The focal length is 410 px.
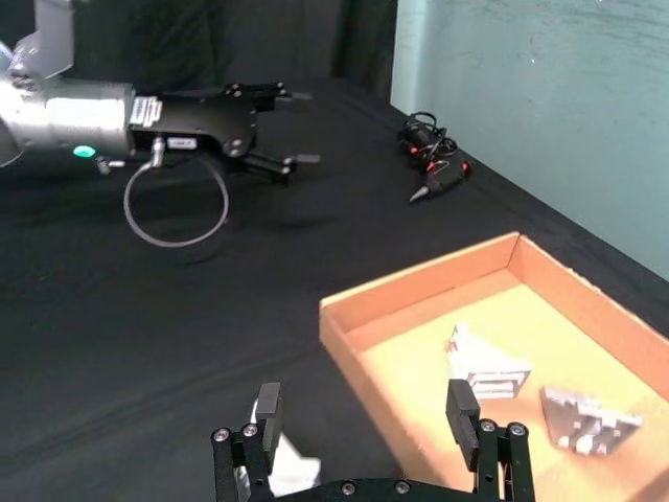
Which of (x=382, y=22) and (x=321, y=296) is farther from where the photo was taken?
(x=382, y=22)

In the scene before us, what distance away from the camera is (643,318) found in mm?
351

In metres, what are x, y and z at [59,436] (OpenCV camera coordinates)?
(-0.168, 0.113, 0.249)

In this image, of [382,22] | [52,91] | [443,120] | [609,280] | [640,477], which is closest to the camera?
[640,477]

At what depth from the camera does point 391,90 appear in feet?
3.234

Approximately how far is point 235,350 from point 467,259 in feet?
0.666

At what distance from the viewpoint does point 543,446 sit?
259mm

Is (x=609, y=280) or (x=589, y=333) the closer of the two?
(x=589, y=333)

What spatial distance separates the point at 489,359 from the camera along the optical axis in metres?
0.263

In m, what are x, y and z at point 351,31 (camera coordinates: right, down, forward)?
(0.038, -0.466, 0.866)

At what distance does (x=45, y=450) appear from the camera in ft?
0.794

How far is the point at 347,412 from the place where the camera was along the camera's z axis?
27.1 cm

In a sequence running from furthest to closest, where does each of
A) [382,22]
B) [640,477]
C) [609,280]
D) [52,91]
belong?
[382,22], [609,280], [52,91], [640,477]

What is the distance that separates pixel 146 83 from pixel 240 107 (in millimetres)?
539

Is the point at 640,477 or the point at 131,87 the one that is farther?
the point at 131,87

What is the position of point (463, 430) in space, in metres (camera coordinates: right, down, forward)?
(0.045, 0.062, 0.141)

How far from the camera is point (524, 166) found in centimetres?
82.2

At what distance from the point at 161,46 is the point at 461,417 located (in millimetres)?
823

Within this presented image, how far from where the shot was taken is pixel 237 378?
0.286 meters

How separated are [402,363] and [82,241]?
1.038 ft

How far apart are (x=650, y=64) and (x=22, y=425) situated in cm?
81.6

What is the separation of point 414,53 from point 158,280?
90.7cm

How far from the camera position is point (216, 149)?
1.083 ft
